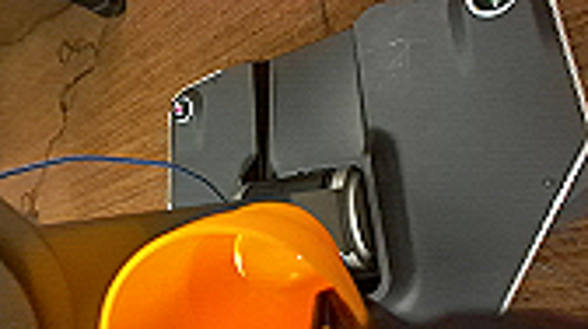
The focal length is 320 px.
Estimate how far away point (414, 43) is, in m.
0.428
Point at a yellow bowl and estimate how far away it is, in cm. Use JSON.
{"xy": [236, 271], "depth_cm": 16.1}
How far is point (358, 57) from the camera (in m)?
0.465
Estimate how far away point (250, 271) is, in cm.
16.2
